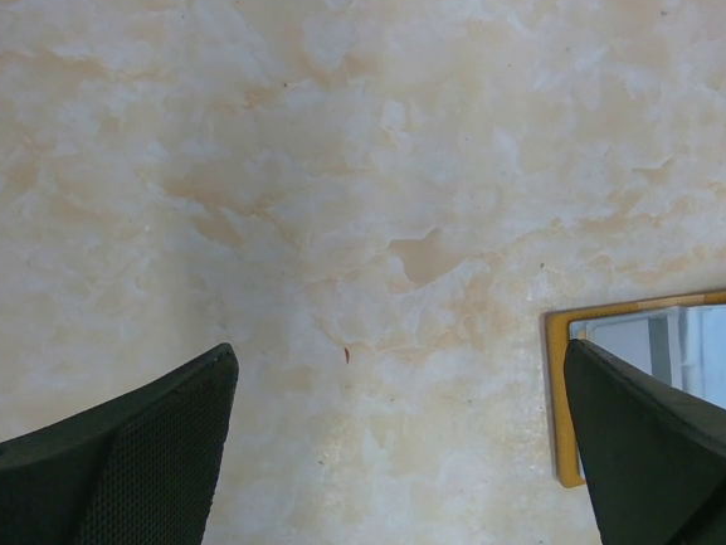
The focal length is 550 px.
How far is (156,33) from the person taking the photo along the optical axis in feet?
0.95

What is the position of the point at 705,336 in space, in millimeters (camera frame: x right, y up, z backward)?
(203, -38, -305)

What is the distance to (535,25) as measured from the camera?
302mm

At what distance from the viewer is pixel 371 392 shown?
305 millimetres

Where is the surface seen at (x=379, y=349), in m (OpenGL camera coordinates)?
(0.010, -0.043, -0.304)

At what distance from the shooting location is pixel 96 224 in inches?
11.49

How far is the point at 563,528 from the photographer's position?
0.32 meters

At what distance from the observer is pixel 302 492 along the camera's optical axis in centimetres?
30.5

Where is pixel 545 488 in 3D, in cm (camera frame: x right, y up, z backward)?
(10.9, -12.9, -31.4)

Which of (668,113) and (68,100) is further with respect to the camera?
(668,113)

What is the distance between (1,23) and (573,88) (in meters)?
0.30

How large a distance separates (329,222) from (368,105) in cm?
6.7

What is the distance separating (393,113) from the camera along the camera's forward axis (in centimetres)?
29.9

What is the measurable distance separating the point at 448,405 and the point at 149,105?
0.750 ft

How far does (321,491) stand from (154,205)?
0.18 m

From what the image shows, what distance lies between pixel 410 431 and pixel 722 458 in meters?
0.25

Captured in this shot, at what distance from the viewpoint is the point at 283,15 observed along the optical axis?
0.29 metres

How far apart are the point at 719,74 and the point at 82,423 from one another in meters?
0.37

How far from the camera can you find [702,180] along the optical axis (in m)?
0.31
